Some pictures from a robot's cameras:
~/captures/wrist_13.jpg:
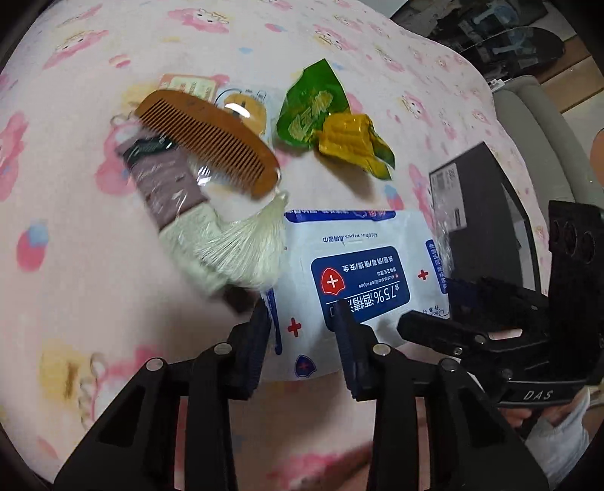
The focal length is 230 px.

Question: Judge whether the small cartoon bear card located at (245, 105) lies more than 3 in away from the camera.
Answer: Yep

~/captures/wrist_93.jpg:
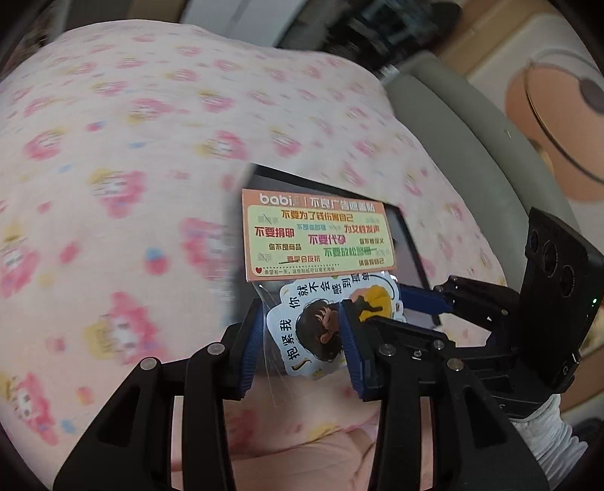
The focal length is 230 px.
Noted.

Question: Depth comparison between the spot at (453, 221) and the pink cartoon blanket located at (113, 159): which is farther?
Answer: spot at (453, 221)

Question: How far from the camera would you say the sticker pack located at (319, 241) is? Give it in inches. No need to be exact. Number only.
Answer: 5

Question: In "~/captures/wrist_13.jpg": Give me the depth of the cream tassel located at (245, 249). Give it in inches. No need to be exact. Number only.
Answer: 5

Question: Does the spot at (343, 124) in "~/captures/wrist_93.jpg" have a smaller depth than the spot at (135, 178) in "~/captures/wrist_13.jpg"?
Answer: Nope

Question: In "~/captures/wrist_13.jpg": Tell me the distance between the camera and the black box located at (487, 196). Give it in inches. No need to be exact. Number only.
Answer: 8

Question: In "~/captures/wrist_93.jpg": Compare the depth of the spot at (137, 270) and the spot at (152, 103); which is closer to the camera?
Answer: spot at (137, 270)

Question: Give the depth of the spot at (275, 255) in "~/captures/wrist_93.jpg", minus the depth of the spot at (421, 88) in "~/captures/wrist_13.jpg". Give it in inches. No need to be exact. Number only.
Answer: -11

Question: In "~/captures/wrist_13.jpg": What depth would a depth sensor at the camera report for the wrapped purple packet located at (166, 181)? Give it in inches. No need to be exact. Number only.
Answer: 5

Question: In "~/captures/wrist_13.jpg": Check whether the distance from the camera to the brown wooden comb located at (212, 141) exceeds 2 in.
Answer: Yep

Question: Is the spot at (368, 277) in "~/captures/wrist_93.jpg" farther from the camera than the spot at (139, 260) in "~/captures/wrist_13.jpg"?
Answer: Yep

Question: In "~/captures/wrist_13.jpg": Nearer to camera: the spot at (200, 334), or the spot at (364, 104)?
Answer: spot at (200, 334)

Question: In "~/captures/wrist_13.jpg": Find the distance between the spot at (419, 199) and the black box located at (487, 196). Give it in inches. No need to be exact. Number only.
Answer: 4

